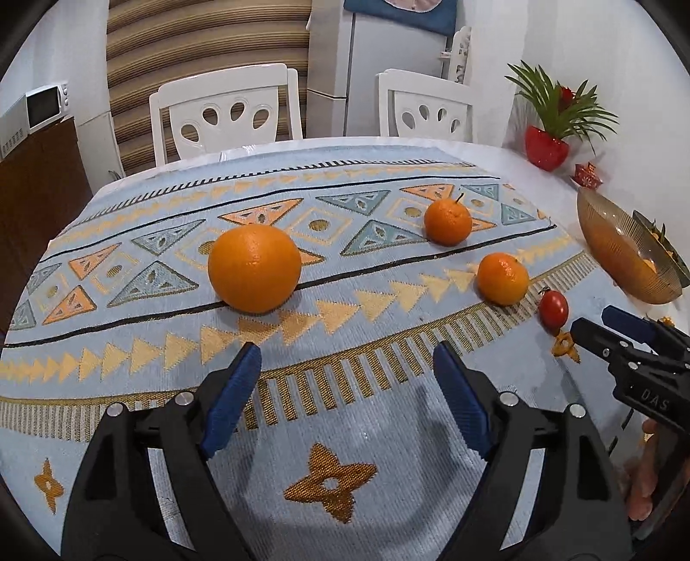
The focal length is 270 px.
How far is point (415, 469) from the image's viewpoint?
10.3 centimetres

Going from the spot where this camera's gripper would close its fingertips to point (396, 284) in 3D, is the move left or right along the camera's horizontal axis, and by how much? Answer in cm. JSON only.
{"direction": "right", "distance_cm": 3.8}

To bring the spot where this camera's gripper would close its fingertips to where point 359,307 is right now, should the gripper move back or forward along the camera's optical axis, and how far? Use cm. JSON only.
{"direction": "forward", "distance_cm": 4.6}

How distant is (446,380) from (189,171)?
16.98 inches

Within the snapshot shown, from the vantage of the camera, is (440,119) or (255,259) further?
(440,119)

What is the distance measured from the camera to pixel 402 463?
0.106 metres

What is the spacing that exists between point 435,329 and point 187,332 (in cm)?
16.3

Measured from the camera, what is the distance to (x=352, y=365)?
0.146 metres

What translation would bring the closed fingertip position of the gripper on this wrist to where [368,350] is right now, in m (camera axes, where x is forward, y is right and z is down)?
(0.023, 0.014, 0.009)

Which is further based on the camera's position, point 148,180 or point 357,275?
point 148,180

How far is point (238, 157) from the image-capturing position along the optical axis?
1.272 ft

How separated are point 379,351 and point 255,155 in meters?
0.382

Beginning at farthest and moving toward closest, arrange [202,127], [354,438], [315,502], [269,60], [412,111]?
[269,60], [412,111], [202,127], [354,438], [315,502]

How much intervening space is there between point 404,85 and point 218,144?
0.495 meters

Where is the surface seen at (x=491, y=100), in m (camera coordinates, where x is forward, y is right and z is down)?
(0.643, 0.489, -0.587)

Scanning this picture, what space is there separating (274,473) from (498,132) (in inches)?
38.16

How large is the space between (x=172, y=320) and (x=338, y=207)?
18.3cm

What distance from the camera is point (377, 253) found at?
21.7 cm

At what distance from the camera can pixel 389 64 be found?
867mm

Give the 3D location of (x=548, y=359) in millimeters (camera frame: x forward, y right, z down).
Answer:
(150, 153, 62)

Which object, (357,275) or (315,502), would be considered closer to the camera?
(315,502)

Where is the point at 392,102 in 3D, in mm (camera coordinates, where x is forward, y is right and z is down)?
(581, 124, -455)

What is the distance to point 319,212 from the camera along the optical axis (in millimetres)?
250

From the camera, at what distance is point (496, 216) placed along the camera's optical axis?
282mm

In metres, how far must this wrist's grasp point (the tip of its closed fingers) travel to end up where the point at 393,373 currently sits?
0.037

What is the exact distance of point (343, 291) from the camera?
0.185 metres

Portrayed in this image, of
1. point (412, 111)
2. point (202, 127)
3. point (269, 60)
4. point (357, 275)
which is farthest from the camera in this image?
point (269, 60)
